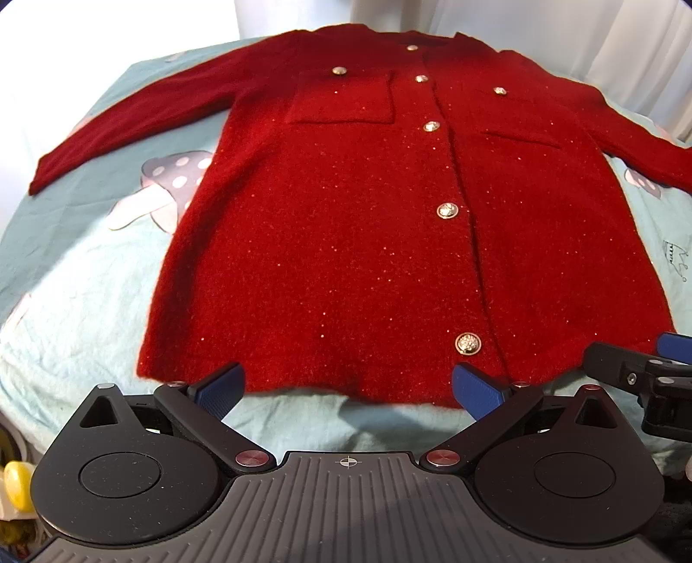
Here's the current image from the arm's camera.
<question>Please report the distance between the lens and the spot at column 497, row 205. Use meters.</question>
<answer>0.254 m</answer>
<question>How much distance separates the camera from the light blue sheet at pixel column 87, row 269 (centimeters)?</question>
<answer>23.5 cm</answer>
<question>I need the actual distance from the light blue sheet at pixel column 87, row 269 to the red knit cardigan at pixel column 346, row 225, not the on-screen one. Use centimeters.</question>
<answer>25.3 cm</answer>
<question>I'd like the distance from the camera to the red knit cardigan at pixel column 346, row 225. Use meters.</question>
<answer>0.249 m</answer>
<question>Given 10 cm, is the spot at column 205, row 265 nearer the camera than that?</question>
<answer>nope</answer>
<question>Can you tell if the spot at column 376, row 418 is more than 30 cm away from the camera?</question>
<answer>nope</answer>
